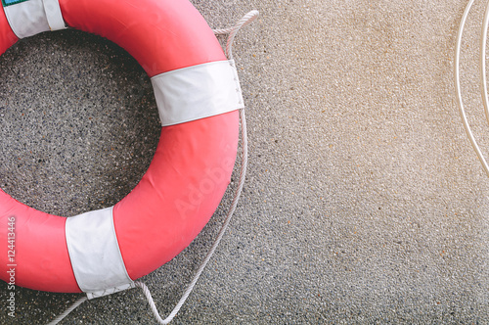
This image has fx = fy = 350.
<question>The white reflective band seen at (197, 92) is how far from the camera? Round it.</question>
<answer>72 centimetres</answer>
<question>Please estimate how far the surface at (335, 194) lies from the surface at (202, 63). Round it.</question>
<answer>49 centimetres</answer>
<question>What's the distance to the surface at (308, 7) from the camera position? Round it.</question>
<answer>93 centimetres</answer>
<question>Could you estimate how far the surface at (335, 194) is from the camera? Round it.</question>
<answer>94 centimetres</answer>
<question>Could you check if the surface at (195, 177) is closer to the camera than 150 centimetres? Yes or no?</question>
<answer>yes</answer>
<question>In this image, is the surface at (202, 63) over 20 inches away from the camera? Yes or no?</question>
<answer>yes</answer>
